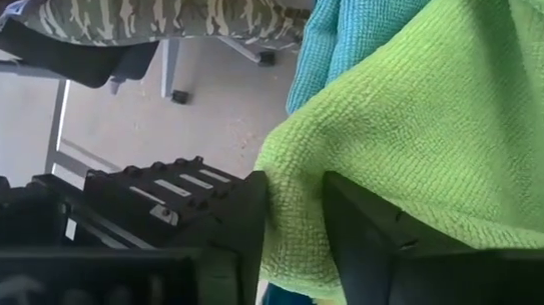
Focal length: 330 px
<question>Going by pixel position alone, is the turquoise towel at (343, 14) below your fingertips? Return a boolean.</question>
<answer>False</answer>
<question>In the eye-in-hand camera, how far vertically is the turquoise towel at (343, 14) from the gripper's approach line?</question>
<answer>Up: 52 millimeters</answer>
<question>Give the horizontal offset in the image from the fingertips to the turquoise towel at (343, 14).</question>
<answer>Right: 23 millimeters</answer>
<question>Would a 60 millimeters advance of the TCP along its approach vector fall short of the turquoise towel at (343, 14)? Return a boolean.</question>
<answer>False</answer>
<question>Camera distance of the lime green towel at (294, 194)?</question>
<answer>102 millimeters</answer>
